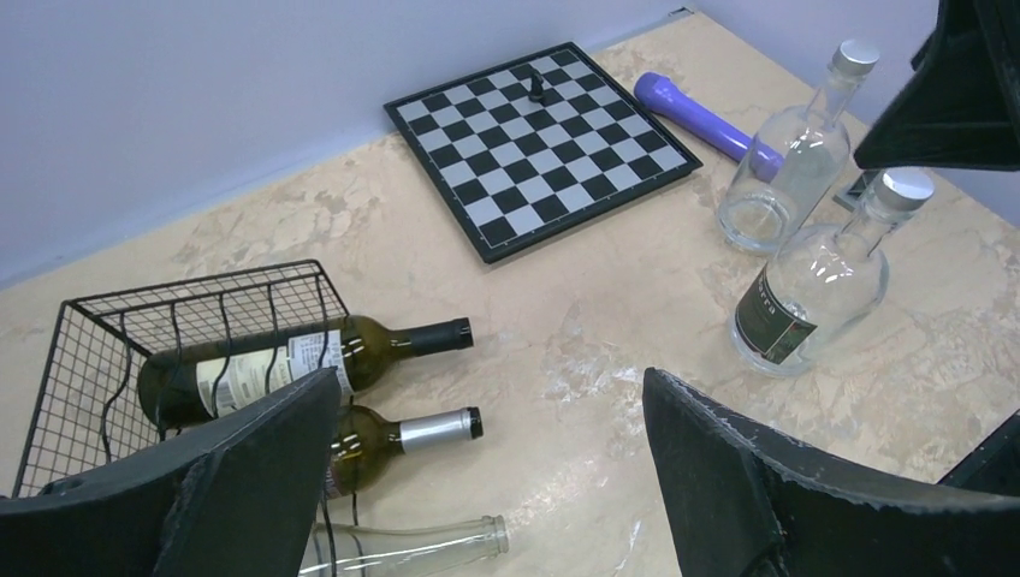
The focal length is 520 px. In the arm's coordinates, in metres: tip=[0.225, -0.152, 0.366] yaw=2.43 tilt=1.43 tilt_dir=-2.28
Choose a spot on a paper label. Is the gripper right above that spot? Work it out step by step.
Paper label: at (265, 364)
Spot straight below the gripper: (509, 540)
Error right in the image ≈ -0.212 m
Error up in the image ≈ 0.133 m
Image right, in the arm's axes = (cos(yaw), sin(yaw)) = (cos(2.43), sin(2.43)) = (-0.757, 0.653)
Image up, in the arm's axes = (-sin(yaw), cos(yaw)) = (-0.653, -0.757)
Move = error right × image right + error up × image up = -0.212 × (-0.757, 0.653) + 0.133 × (-0.653, -0.757) = (0.074, -0.239) m
Target = tip + move = (0.225, -0.152) + (0.074, -0.239) = (0.299, -0.391) m
Distance to move = √(0.074² + (-0.239)²) = 0.250 m
Lined up (within 0.02 m)? 0.250 ≥ 0.02, so no
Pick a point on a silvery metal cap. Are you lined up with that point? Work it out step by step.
Silvery metal cap: at (902, 188)
Spot straight below the gripper: (509, 540)
Error right in the image ≈ 0.271 m
Error up in the image ≈ 0.191 m
Image right, in the arm's axes = (cos(yaw), sin(yaw)) = (cos(2.43), sin(2.43)) = (-0.757, 0.653)
Image up, in the arm's axes = (-sin(yaw), cos(yaw)) = (-0.653, -0.757)
Move = error right × image right + error up × image up = 0.271 × (-0.757, 0.653) + 0.191 × (-0.653, -0.757) = (-0.330, 0.032) m
Target = tip + move = (0.225, -0.152) + (-0.330, 0.032) = (-0.105, -0.120) m
Distance to move = √((-0.330)² + 0.032²) = 0.332 m
Lined up (within 0.02 m)? 0.332 ≥ 0.02, so no
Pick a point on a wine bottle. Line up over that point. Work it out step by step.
Wine bottle: at (374, 346)
Spot straight below the gripper: (509, 540)
Error right in the image ≈ -0.123 m
Error up in the image ≈ 0.158 m
Image right, in the arm's axes = (cos(yaw), sin(yaw)) = (cos(2.43), sin(2.43)) = (-0.757, 0.653)
Image up, in the arm's axes = (-sin(yaw), cos(yaw)) = (-0.653, -0.757)
Move = error right × image right + error up × image up = -0.123 × (-0.757, 0.653) + 0.158 × (-0.653, -0.757) = (-0.010, -0.200) m
Target = tip + move = (0.225, -0.152) + (-0.010, -0.200) = (0.215, -0.352) m
Distance to move = √((-0.010)² + (-0.200)²) = 0.200 m
Lined up before the move (within 0.02 m)? 0.200 ≥ 0.02, so no
